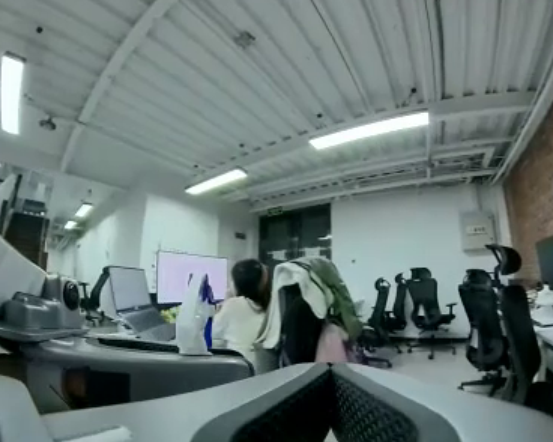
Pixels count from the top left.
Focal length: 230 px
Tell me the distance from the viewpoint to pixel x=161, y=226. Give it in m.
~2.962 m
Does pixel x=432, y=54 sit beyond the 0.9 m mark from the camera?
yep
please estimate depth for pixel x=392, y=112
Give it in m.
~1.934 m
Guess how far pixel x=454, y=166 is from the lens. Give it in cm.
~242.9 cm
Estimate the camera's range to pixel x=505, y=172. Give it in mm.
~1947 mm
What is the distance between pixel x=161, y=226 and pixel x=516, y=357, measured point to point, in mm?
~3486 mm
